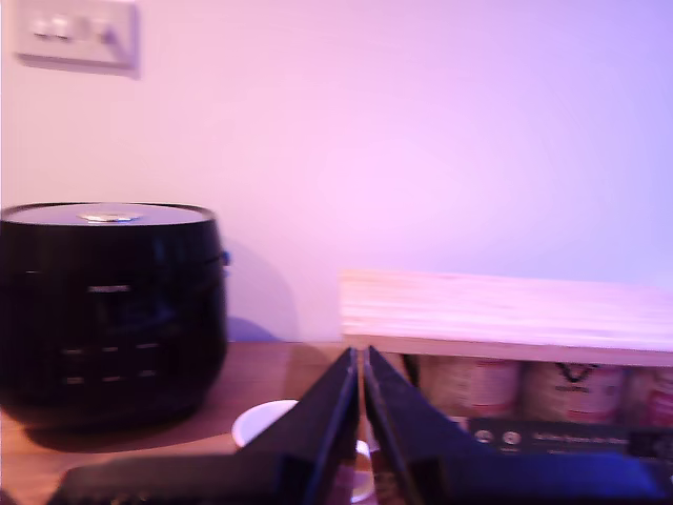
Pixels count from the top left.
**Estimate the distance from the camera to the point at [523, 424]. (in mm)**
464 mm

**Say whether the point at [54, 372] is located less than 980 mm from the camera that shot this. Write 1 for yes and 0 for no.**
1

**If you measured from the camera, would the point at [509, 120] or the point at [12, 410] be closer?**
the point at [12, 410]

**depth from camera for the point at [432, 236]
(in mm)**
786 mm

**Depth reading at the point at [409, 323]? (in mm)**
463 mm

